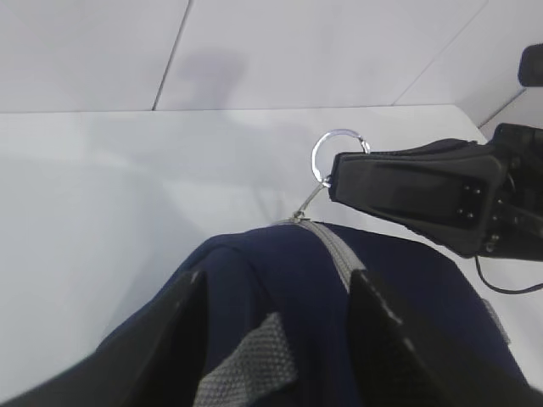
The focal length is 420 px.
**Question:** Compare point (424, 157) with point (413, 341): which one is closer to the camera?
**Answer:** point (413, 341)

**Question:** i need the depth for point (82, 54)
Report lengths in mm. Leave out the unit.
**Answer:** 338

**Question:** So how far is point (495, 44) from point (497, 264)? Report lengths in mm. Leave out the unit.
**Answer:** 322

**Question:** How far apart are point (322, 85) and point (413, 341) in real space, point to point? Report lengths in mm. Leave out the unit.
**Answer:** 471

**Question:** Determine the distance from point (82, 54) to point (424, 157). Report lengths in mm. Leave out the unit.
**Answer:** 279

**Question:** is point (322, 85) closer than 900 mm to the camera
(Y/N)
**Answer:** Y

